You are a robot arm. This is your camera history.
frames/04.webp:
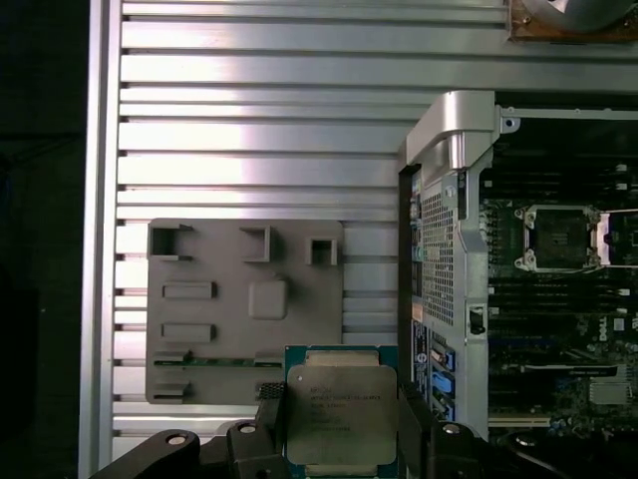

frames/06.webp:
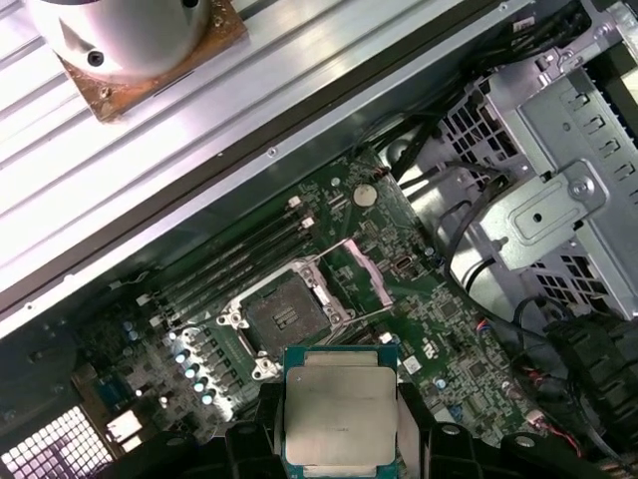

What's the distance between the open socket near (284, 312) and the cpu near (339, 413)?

19.0 centimeters

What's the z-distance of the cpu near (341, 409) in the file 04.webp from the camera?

15.1 centimeters

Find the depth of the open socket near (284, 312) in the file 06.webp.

33.7 centimeters

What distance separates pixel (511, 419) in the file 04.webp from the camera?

42.6 centimeters

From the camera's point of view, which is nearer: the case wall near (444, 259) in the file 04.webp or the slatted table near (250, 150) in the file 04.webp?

the case wall

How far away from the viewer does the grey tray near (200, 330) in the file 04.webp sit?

43.1 centimeters

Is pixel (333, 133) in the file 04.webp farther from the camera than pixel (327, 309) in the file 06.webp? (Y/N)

Y

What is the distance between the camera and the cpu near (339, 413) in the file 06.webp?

15.0 centimeters

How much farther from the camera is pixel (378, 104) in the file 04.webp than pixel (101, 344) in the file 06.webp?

12.7 centimeters

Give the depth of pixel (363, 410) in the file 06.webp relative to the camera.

15.0 centimeters

